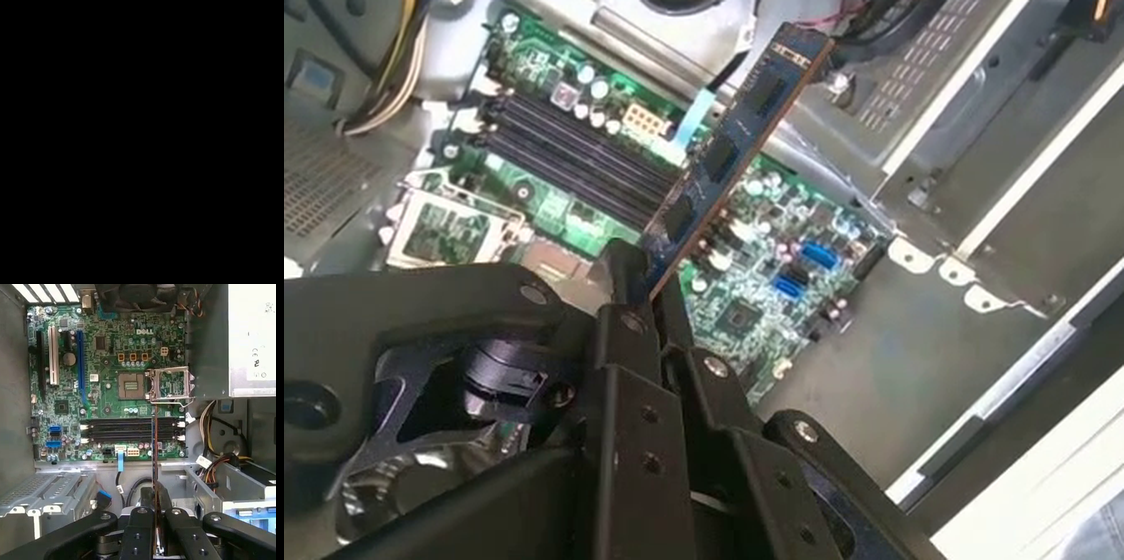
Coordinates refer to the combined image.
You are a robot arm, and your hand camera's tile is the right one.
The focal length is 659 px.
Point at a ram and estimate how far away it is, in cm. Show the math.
Position in the image: (754, 115)
Edges: (651, 254), (814, 30)
Apparent span = √((814 - 651)² + (254 - 30)²) = 277 px
Real span ≈ 5.8 cm
Depth = focal length · real span / apparent span = 659 · 5.8 / 277 = 13.8 cm
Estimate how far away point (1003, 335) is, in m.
0.28
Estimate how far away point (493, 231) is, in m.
0.36
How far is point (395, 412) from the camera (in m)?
0.09
